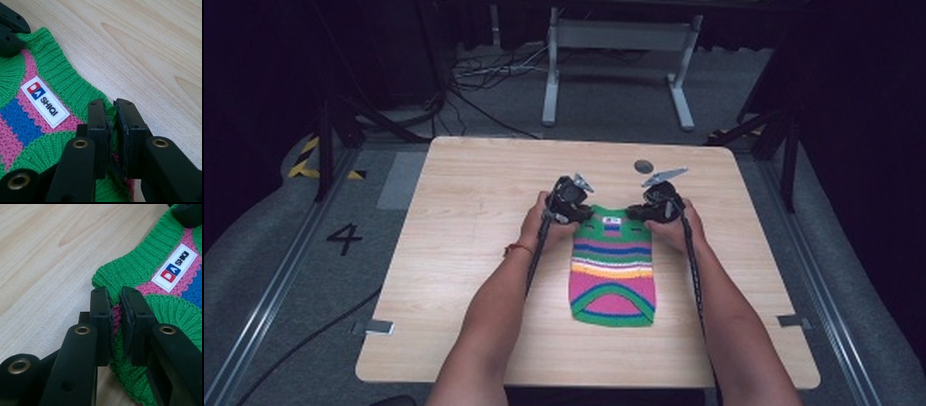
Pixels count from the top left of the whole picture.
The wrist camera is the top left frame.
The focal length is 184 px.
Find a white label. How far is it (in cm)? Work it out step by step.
Pixel: (44, 102)
Opposite edges: (36, 109), (53, 94)
Span in pixels = √((53 − 36)² + (109 − 94)²) = 23 px
Actual span ≈ 1.3 cm
Distance from the camera = focal length × actual span ÷ span in pixels = 184 × 1.3 ÷ 23 = 10.4 cm
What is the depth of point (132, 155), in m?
0.074
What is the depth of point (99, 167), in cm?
7.5
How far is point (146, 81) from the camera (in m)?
0.132
